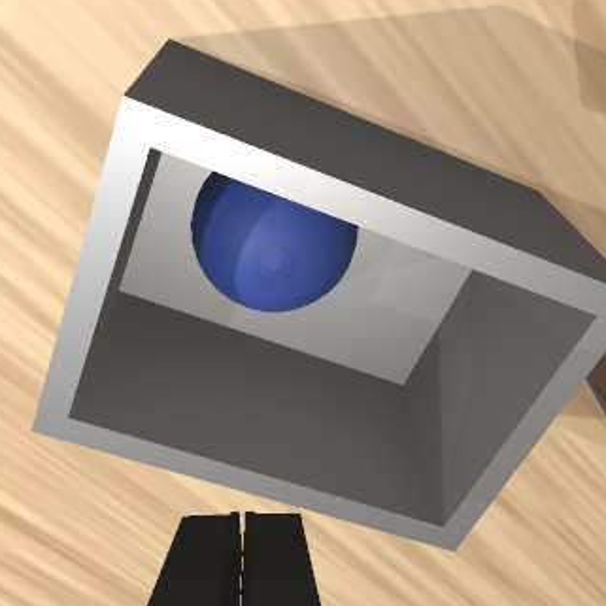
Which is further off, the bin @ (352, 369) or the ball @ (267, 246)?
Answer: bin
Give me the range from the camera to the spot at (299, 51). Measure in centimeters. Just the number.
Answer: 17.2
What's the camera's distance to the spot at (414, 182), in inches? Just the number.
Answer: 5.7
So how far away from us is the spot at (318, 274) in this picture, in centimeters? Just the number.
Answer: 15.6
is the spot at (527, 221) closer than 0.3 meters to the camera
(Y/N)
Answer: Y
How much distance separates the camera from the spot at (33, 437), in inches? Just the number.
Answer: 8.8
